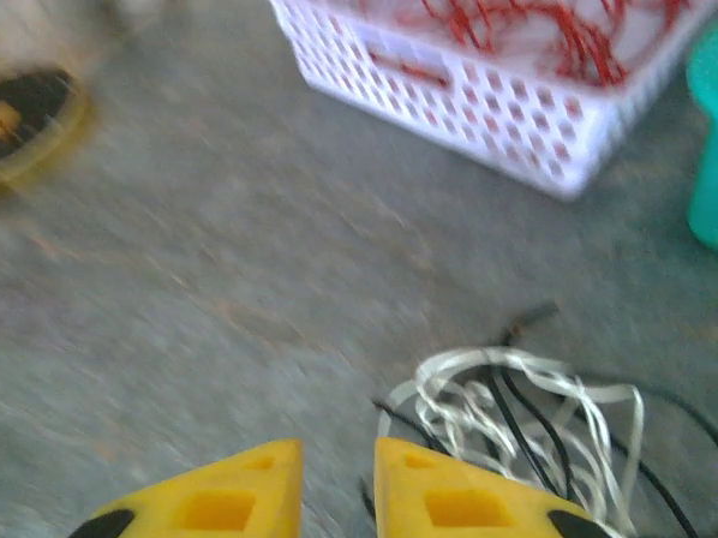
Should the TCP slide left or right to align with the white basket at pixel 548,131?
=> For the white basket at pixel 548,131, it's right.
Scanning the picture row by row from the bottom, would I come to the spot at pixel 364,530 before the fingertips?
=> Yes.
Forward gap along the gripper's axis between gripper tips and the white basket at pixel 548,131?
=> Approx. 195 millimetres.
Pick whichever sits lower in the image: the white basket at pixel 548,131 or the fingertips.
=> In the image, the fingertips appear lower than the white basket at pixel 548,131.
